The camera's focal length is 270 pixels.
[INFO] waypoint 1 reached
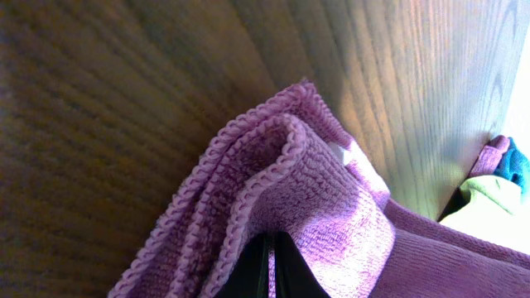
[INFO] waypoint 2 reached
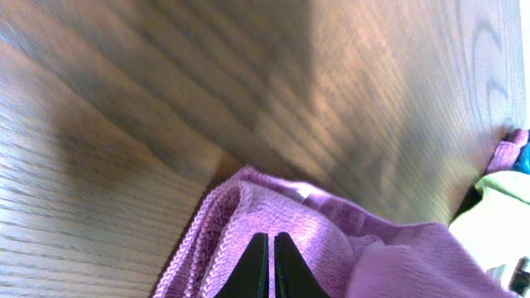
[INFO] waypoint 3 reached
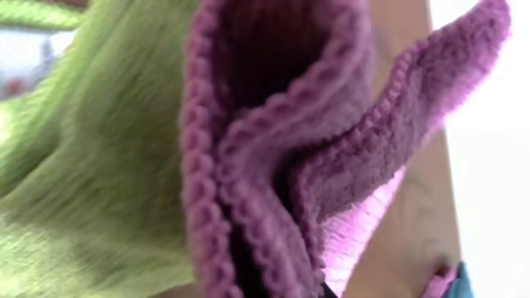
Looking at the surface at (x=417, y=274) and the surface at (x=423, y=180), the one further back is the surface at (x=417, y=274).
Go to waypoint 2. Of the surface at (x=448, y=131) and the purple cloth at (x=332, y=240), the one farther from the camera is the surface at (x=448, y=131).
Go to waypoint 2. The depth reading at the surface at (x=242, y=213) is 0.126 m.
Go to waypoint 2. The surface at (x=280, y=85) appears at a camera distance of 0.140 m.
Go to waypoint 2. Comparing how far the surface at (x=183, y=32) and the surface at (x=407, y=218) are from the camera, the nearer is the surface at (x=183, y=32).
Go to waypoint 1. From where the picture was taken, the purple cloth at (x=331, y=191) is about 0.093 m away.
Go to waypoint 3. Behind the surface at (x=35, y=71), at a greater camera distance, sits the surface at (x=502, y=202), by 0.362 m.
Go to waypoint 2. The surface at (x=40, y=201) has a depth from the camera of 0.091 m.
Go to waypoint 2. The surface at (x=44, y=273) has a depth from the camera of 0.097 m.
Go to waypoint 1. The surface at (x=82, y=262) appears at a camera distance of 0.061 m.
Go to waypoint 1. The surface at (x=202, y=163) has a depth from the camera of 0.071 m.
